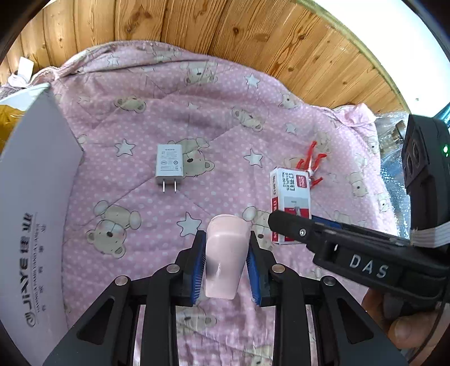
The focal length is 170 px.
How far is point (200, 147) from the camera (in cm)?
22.1
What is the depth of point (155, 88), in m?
0.222
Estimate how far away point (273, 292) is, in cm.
6.4
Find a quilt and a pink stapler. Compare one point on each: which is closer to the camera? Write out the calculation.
Quilt: pixel (225, 117), depth ≈ 24.0 cm
Pink stapler: pixel (225, 261), depth ≈ 9.2 cm
Compare the depths: 9.2 < 24.0
Answer: pink stapler
